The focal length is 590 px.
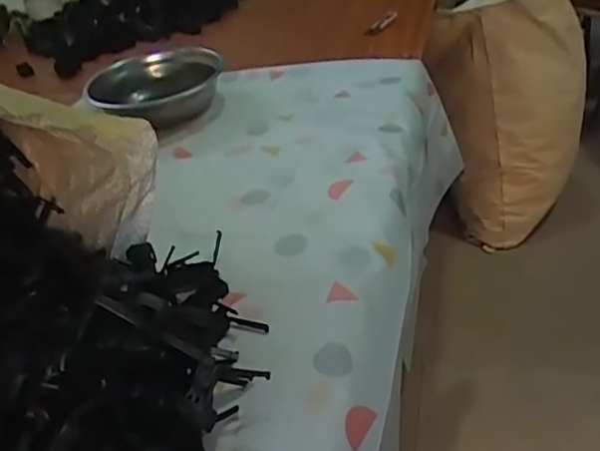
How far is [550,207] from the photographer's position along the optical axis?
1318 millimetres

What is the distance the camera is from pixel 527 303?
1.359 m

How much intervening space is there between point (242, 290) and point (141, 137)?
0.543ft

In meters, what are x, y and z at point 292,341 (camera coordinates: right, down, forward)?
(-0.006, 0.092, 0.467)

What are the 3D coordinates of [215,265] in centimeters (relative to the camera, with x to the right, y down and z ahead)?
(-8.1, 3.9, 56.9)

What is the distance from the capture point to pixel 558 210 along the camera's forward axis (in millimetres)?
1312

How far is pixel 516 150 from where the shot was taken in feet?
4.164

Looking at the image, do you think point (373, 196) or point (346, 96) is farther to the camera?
point (346, 96)

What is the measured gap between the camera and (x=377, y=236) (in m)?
0.560

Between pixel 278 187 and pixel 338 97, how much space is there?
9.01 inches

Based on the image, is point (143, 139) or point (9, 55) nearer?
point (143, 139)

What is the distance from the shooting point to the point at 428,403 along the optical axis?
3.591 ft

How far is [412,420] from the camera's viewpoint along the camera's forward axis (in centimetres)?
108.1

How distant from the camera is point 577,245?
1.348 m

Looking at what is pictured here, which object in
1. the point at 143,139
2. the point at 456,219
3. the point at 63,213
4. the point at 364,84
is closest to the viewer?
the point at 143,139

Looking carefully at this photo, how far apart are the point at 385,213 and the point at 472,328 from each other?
0.693m

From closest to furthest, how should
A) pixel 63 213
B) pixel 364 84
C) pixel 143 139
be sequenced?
1. pixel 143 139
2. pixel 63 213
3. pixel 364 84

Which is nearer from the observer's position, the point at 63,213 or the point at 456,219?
the point at 63,213

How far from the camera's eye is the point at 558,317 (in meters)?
1.375

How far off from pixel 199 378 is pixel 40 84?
86.2 cm

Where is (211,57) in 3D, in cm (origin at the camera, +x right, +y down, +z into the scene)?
(-13.4, -25.5, 89.4)

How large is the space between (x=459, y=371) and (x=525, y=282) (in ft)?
1.144

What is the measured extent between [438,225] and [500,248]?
0.161m
